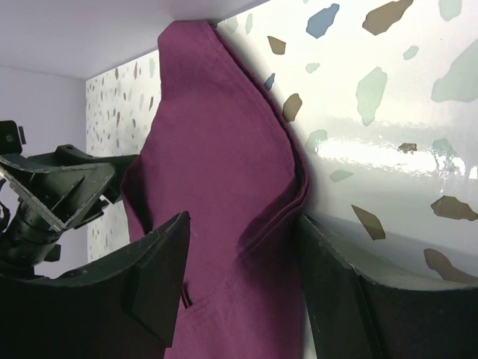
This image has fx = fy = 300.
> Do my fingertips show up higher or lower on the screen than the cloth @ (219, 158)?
In the picture, the fingertips appear lower than the cloth @ (219, 158).
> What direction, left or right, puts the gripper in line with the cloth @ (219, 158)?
Confirmed: left.
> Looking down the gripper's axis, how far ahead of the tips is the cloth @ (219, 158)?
The cloth @ (219, 158): 6.1 cm.
